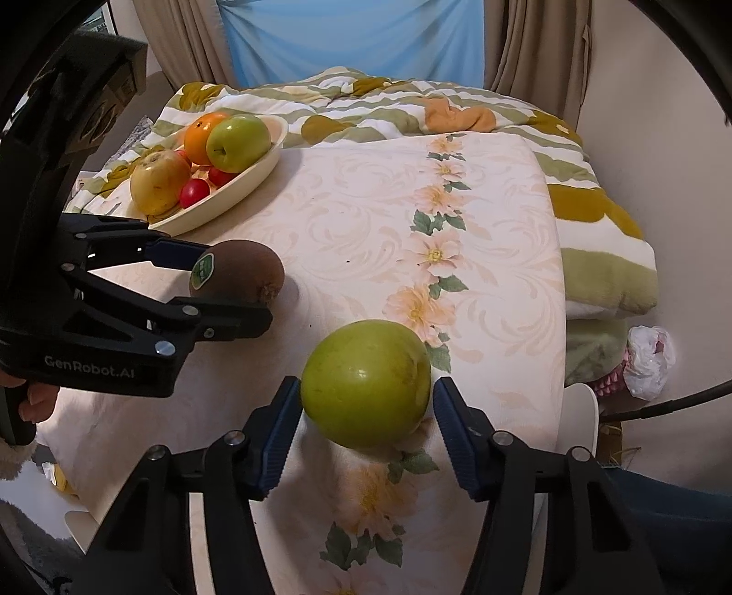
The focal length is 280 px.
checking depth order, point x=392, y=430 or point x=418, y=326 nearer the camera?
point x=392, y=430
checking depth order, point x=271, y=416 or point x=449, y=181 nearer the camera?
point x=271, y=416
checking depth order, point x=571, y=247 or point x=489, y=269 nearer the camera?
point x=489, y=269
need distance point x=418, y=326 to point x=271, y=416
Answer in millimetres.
90 mm
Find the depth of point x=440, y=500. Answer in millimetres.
102 mm
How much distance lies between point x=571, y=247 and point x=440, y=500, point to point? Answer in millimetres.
362 mm
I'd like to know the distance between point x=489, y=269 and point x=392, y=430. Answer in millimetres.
114 mm
